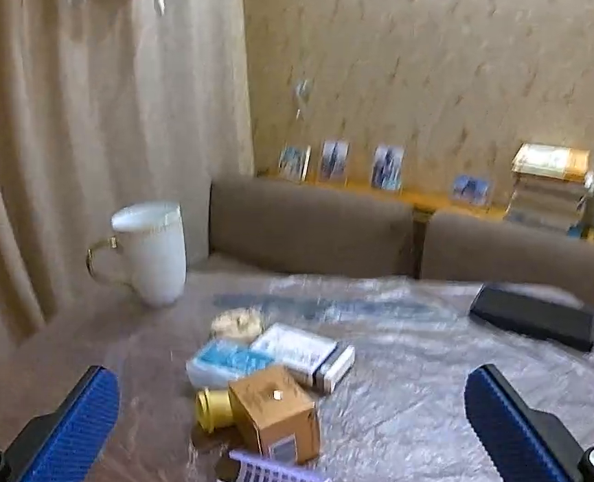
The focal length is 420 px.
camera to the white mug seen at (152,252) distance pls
Along the camera's viewing axis, the white mug seen at (152,252) is 50.1 cm out.
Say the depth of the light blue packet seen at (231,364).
Seen from the camera, the light blue packet seen at (231,364) lies at a depth of 38.8 cm.
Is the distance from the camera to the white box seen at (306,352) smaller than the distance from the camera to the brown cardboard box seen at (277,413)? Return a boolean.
false
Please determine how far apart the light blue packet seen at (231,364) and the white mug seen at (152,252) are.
The direct distance between the light blue packet seen at (231,364) and the white mug seen at (152,252) works out to 19.2 cm.
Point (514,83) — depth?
From where the picture was taken, point (514,83) is about 120.7 cm away.
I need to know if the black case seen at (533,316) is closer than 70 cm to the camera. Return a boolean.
true
